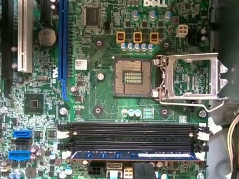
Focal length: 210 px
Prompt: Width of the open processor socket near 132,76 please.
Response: 1.6 inches

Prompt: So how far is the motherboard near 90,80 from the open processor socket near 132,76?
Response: 1.9 inches

